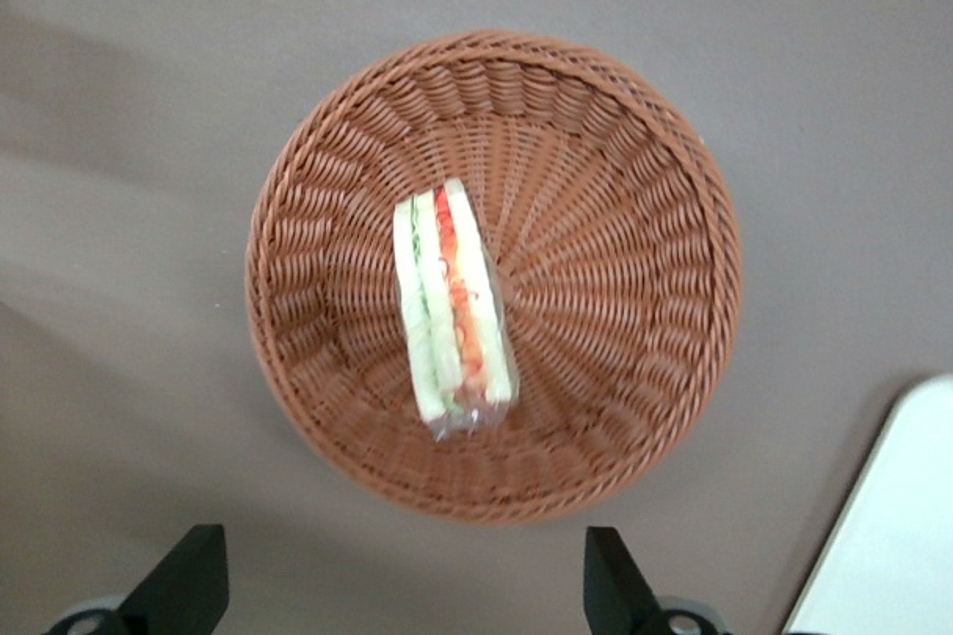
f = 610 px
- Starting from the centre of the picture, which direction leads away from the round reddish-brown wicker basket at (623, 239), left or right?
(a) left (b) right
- a
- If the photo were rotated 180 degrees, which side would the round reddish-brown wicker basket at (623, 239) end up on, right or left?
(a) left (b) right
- a
